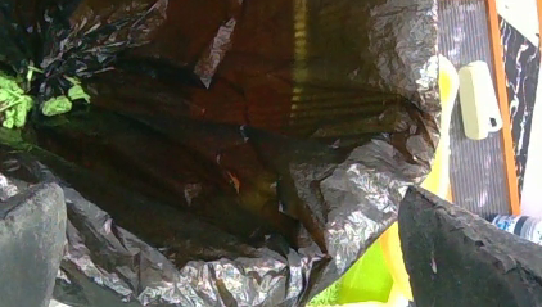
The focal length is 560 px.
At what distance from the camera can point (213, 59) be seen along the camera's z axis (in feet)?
1.31

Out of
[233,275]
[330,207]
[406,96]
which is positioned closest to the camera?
[233,275]

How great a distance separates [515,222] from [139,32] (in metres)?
0.62

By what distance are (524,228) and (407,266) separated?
734 mm

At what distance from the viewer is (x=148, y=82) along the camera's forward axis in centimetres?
44.3

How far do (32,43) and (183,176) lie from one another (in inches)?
6.72

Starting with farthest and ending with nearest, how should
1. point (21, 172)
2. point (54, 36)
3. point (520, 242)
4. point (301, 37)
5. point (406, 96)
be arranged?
point (54, 36) → point (301, 37) → point (406, 96) → point (21, 172) → point (520, 242)

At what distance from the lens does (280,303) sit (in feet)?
0.74

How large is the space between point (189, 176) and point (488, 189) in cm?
64.1

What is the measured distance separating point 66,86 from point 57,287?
1.013 ft

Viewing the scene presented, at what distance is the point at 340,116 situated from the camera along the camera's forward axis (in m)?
0.32

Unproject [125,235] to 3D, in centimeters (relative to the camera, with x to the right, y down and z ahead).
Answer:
(-5.1, 2.9, 19.4)

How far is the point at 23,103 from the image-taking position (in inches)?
16.73

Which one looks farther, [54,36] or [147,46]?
[147,46]

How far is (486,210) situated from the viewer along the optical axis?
0.86m

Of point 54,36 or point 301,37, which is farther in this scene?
point 54,36

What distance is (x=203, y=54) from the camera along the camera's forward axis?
1.340 feet

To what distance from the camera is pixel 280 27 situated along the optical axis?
35.9 centimetres

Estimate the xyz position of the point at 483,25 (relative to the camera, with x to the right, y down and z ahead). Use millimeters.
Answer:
(328, -200, 867)

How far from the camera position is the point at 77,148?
411mm

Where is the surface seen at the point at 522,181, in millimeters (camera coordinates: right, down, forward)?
(402, 44, 917)

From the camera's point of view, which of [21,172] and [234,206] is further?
[234,206]

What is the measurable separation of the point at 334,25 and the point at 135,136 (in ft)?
0.56
